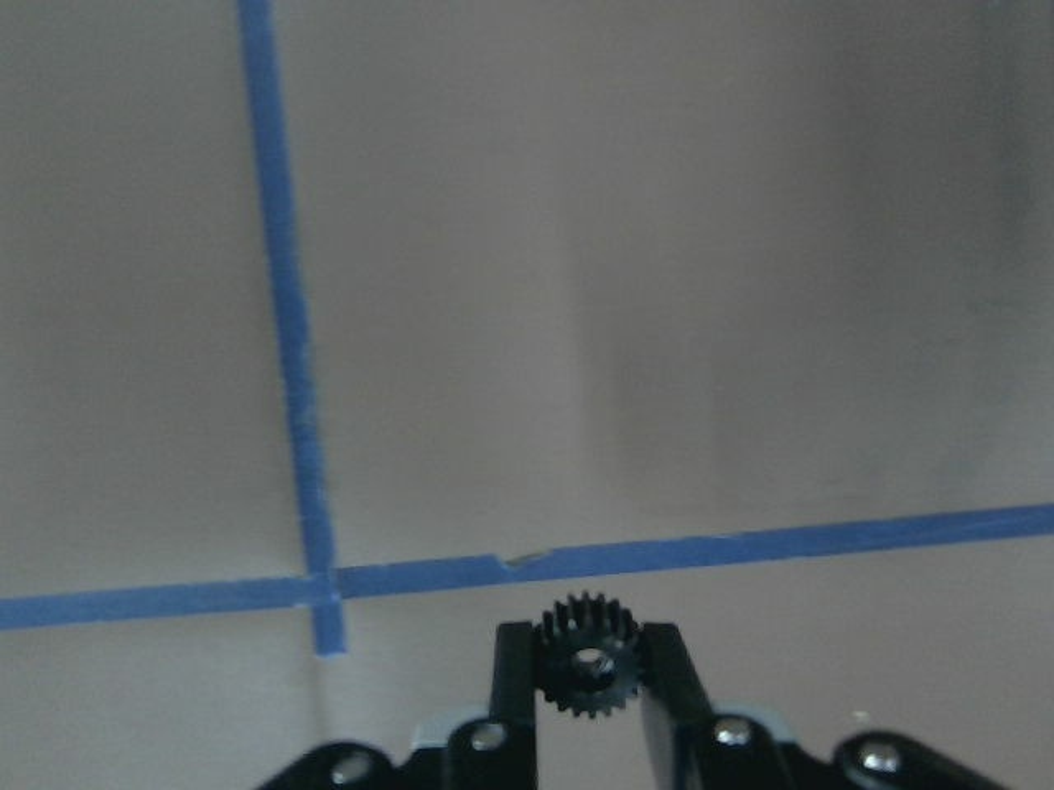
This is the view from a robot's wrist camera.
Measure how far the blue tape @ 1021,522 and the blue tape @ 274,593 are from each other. 218 mm.
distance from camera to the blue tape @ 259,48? 208 mm.
